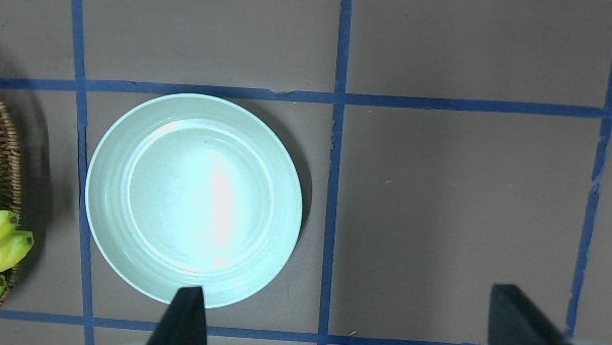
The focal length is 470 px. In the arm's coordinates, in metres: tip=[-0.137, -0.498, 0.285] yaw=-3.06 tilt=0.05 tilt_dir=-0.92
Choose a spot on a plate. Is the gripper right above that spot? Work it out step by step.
Plate: at (195, 192)
Going straight down, the gripper lands at: (339, 171)
Offset right in the image ≈ -0.134 m
Offset up in the image ≈ -0.017 m
Image right, in the arm's axes = (cos(yaw), sin(yaw)) = (cos(-3.06), sin(-3.06)) = (-0.997, -0.082)
Image up, in the arm's axes = (-sin(yaw), cos(yaw)) = (0.082, -0.997)
Move = offset right · image right + offset up · image up = -0.134 · (-0.997, -0.082) + (-0.017) · (0.082, -0.997) = (0.132, 0.028) m
New position = tip + move = (-0.137, -0.498) + (0.132, 0.028) = (-0.005, -0.470) m
Length of the move = √(0.132² + 0.028²) = 0.135 m
Lined up (within 0.02 m)? 0.135 ≥ 0.02, so no
